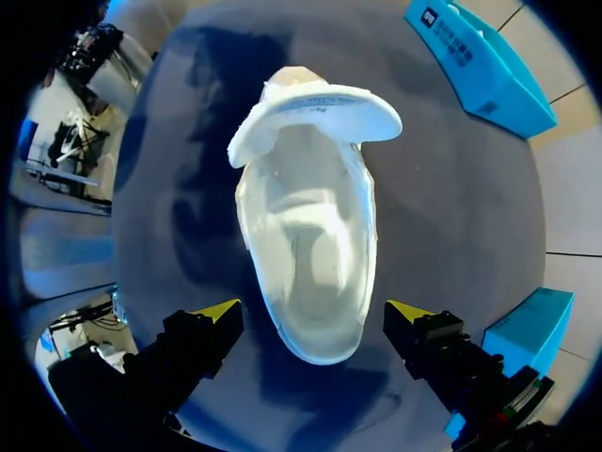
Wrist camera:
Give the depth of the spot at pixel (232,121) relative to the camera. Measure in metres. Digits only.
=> 0.217
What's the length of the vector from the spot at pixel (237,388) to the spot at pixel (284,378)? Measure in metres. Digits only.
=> 0.082
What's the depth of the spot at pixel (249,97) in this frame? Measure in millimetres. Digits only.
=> 219
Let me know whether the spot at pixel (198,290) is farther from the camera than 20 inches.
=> no
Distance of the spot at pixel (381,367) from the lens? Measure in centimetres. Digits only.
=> 22.0
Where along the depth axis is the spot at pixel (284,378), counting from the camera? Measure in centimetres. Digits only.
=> 21.4
